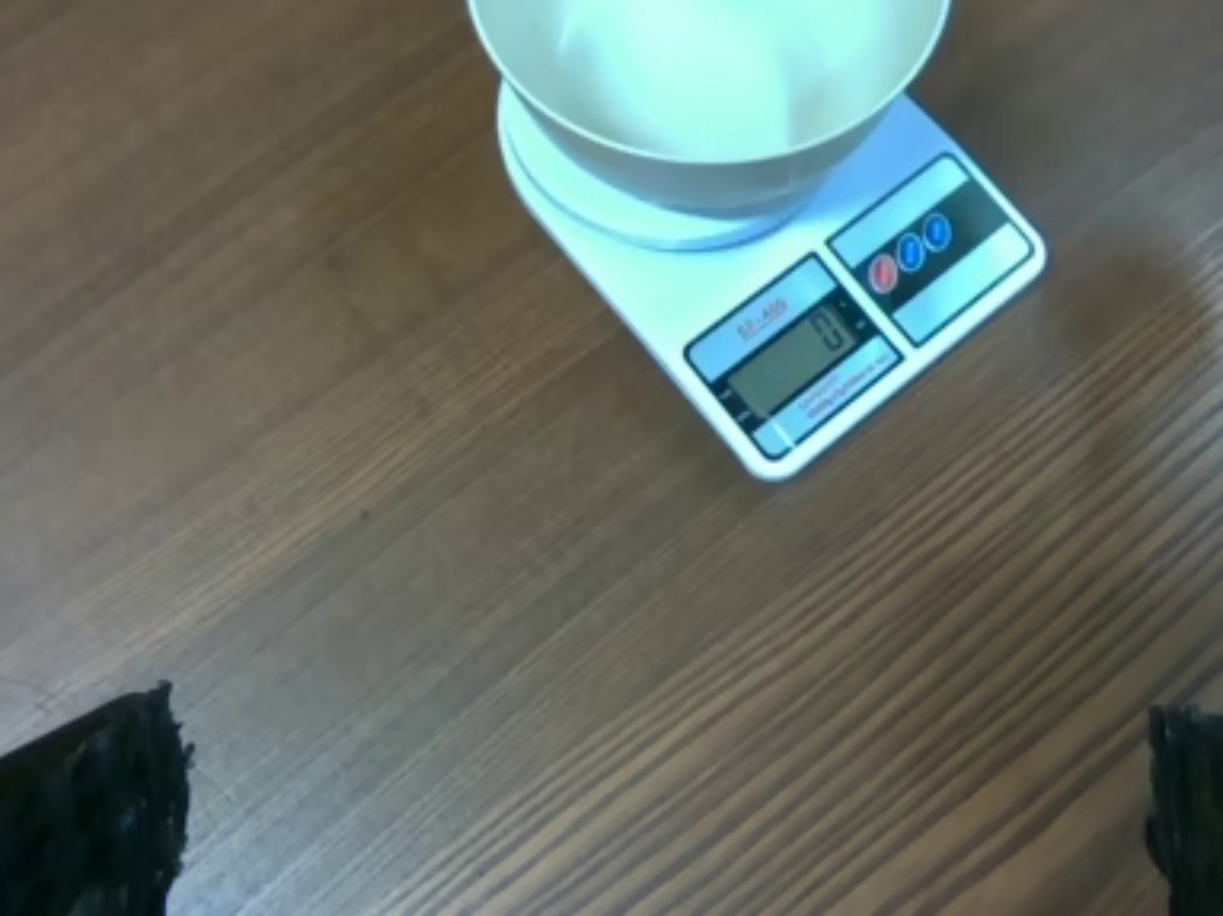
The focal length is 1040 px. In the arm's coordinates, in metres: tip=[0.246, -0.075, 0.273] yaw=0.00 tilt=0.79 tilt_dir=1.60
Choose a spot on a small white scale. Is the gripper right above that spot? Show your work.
Small white scale: pixel (796, 311)
Going straight down, the gripper lands at: (709, 754)
Gap right in the image ≈ 0.033 m
Gap up in the image ≈ 0.161 m
Image right, in the arm's axes = (cos(yaw), sin(yaw)) = (cos(0.00), sin(0.00)) = (1.000, 0.000)
Image up, in the arm's axes = (-sin(yaw), cos(yaw)) = (0.000, 1.000)
Move = gap right · image right + gap up · image up = 0.033 · (1.000, 0.000) + 0.161 · (0.000, 1.000) = (0.033, 0.161) m
Target = tip + move = (0.246, -0.075) + (0.033, 0.161) = (0.279, 0.086) m
Length of the move = √(0.033² + 0.161²) = 0.164 m
Lined up (within 0.02 m)? 0.164 ≥ 0.02, so no
